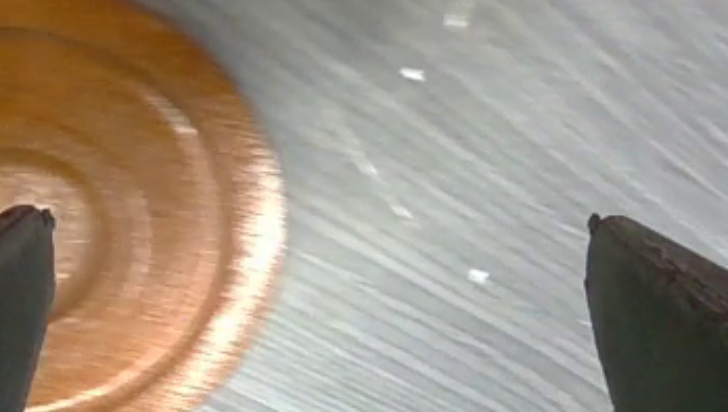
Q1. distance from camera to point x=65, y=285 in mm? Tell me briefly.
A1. From the viewpoint of this photo, point x=65, y=285 is 184 millimeters away.

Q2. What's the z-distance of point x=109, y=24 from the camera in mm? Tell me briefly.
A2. The camera sees point x=109, y=24 at a depth of 168 millimeters.

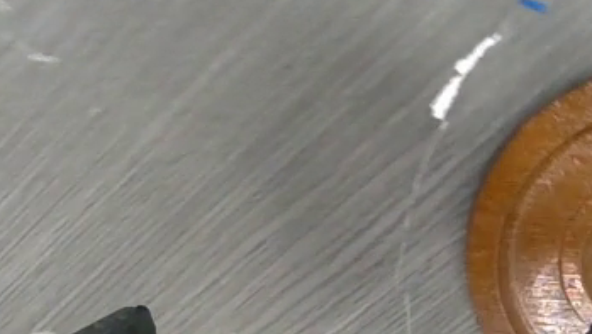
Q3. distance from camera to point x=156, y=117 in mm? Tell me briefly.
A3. From the viewpoint of this photo, point x=156, y=117 is 237 millimeters away.

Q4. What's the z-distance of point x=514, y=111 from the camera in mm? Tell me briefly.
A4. The camera sees point x=514, y=111 at a depth of 209 millimeters.

